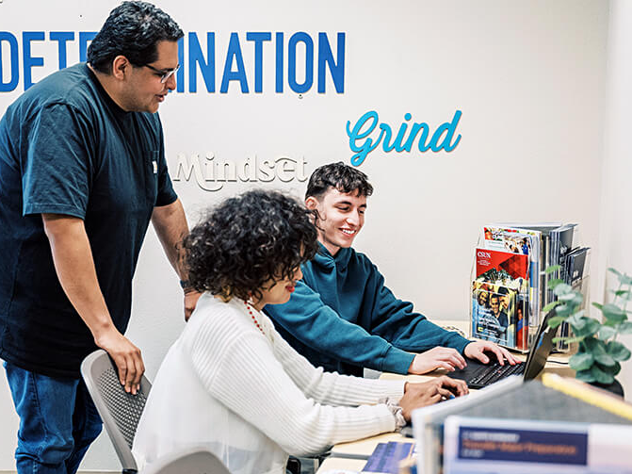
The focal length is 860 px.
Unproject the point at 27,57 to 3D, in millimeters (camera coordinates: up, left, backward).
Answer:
(612, 981, -2932)

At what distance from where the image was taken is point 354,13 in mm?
2908

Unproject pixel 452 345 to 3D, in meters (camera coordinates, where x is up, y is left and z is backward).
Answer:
(-0.31, -0.39, -2.43)

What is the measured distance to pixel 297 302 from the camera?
2.28 m

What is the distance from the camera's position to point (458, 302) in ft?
9.86

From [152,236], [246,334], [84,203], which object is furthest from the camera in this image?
[152,236]

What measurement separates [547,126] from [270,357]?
162 centimetres

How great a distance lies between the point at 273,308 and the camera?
230 centimetres

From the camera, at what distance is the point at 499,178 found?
2.94 m

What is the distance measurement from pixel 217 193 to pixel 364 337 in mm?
987

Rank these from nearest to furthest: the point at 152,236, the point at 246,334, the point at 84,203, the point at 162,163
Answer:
the point at 246,334 → the point at 84,203 → the point at 162,163 → the point at 152,236

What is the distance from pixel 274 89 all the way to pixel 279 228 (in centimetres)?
126

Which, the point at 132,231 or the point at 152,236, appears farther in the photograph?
the point at 152,236

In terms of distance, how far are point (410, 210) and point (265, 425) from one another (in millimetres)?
1443

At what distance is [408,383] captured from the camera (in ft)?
6.42

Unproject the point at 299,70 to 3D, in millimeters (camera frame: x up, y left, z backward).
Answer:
(564, 55, -2940)

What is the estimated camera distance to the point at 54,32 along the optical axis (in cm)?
293

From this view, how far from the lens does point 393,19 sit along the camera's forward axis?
291cm

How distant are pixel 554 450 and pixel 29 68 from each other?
2562 mm

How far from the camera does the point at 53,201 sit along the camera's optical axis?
206 cm

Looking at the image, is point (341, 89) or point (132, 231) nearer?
point (132, 231)

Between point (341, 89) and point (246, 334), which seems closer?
point (246, 334)

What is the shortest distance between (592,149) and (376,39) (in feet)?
2.65
